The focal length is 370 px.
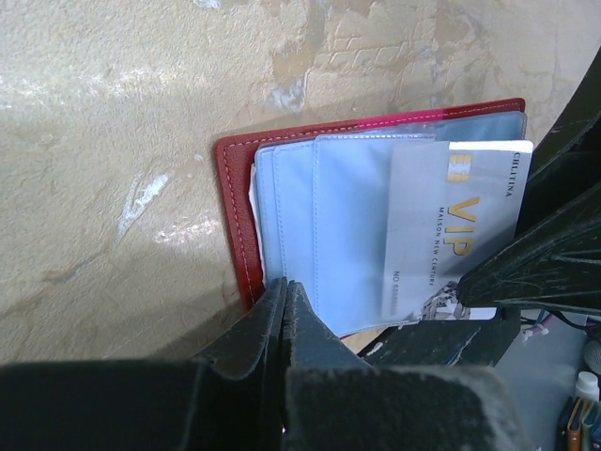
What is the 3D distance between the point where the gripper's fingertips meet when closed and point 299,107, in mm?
74

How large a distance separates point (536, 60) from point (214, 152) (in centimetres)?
32.1

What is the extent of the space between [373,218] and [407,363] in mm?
128

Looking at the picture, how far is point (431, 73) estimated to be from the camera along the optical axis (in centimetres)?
21.0

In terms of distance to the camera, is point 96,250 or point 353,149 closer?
point 96,250

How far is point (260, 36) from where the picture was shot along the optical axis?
133mm

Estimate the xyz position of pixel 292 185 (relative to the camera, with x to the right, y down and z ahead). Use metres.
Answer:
(-0.005, -0.016, 0.138)

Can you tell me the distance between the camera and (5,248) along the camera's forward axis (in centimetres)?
9.4

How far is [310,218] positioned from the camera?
0.146 metres

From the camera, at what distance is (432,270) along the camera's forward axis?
16.2cm

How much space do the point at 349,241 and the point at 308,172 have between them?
0.117 feet

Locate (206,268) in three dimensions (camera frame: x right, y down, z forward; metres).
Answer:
(-0.037, 0.014, 0.133)

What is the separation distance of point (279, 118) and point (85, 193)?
0.074 meters

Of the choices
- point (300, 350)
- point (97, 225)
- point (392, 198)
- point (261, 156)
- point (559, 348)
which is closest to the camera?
point (300, 350)

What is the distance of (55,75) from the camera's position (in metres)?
0.095

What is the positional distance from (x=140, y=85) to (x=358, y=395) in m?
0.111

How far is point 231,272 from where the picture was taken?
0.461 ft

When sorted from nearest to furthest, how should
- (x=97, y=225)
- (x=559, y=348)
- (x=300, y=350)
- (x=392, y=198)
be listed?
(x=300, y=350), (x=97, y=225), (x=392, y=198), (x=559, y=348)

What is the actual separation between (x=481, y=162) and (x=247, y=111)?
3.58 inches

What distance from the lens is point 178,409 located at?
0.104 feet

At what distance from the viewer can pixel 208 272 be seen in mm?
134

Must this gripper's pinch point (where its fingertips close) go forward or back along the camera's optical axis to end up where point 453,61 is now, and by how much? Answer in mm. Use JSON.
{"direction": "forward", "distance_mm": 75}

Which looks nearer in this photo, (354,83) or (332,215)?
(332,215)

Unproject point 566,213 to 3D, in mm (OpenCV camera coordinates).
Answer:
(93, -5, 129)

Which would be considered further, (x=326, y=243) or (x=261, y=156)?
(x=326, y=243)

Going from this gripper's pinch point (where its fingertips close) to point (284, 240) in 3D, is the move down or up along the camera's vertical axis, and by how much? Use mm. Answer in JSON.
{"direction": "up", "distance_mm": 20}

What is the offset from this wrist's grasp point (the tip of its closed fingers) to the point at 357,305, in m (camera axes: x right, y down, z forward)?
(0.031, 0.011, 0.020)
